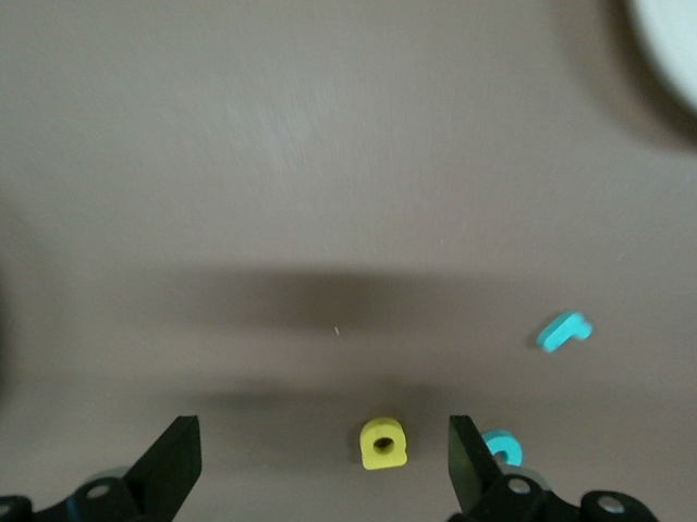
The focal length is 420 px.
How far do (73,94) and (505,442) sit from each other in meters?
0.28

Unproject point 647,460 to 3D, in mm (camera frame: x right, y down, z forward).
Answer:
(174, 115, 247)

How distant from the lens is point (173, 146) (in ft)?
0.66

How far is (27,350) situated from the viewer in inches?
8.11

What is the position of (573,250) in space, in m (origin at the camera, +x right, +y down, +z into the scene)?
(0.119, -0.008, 0.226)

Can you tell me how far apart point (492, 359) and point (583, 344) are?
53mm

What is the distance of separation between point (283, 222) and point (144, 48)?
10.2 cm

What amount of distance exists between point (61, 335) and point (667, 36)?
324 mm

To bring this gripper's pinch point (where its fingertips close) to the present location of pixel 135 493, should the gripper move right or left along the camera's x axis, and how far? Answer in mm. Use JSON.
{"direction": "left", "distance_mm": 47}

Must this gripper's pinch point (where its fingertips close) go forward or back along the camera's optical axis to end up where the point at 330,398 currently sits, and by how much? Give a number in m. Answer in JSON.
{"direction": "forward", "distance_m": 0.059}

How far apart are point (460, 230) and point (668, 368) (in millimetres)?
149

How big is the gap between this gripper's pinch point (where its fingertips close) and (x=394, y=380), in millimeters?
70

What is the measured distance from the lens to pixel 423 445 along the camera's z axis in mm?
232

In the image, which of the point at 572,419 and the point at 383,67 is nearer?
the point at 383,67

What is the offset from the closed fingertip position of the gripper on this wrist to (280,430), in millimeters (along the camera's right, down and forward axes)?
(-28, 25, 59)

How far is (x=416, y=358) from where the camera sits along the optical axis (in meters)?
0.23

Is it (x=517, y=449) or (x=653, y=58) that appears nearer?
(x=653, y=58)

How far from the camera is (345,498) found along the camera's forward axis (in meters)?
0.23

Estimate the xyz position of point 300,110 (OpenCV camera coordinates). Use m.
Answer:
(-0.025, -0.075, 0.203)

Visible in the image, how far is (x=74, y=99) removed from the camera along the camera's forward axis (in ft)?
0.64

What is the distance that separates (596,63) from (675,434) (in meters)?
0.22

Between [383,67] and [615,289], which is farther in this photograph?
[615,289]

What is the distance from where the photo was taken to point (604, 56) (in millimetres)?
214

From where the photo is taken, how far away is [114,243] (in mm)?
204

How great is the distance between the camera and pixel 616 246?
0.23m
